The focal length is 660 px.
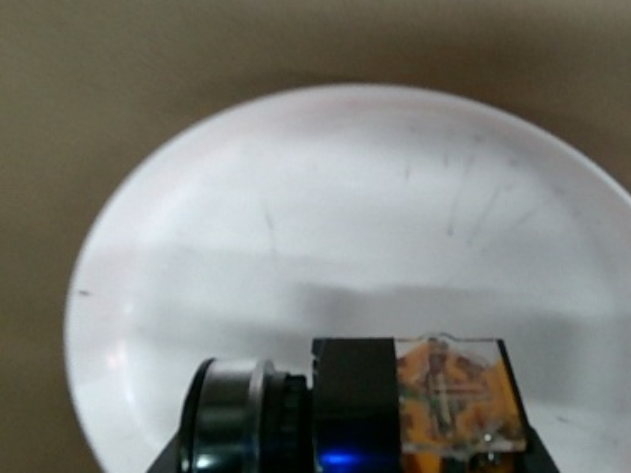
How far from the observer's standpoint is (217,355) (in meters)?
0.216

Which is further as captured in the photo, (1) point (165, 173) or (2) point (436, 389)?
(1) point (165, 173)

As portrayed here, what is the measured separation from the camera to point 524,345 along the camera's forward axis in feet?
0.629

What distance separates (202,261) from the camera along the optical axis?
205mm

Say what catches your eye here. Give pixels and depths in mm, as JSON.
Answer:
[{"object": "orange switch", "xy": [406, 422], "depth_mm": 125}]

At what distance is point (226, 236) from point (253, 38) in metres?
0.058

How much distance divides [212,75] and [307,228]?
0.050 meters

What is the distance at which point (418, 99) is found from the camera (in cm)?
15.8

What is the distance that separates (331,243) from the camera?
194mm

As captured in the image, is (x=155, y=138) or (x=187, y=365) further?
(x=187, y=365)

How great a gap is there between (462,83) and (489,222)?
0.039 meters

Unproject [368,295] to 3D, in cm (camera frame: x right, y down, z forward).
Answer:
(1.6, 1.8, 19.7)

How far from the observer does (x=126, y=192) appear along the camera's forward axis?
18.1 cm

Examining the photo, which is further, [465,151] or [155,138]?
[155,138]

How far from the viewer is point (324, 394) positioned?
13.0cm

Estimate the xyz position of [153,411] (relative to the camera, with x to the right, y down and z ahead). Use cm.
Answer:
(-5.2, 5.7, 22.5)

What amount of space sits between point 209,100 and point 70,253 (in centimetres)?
7.0

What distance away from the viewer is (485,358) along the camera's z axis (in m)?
0.142
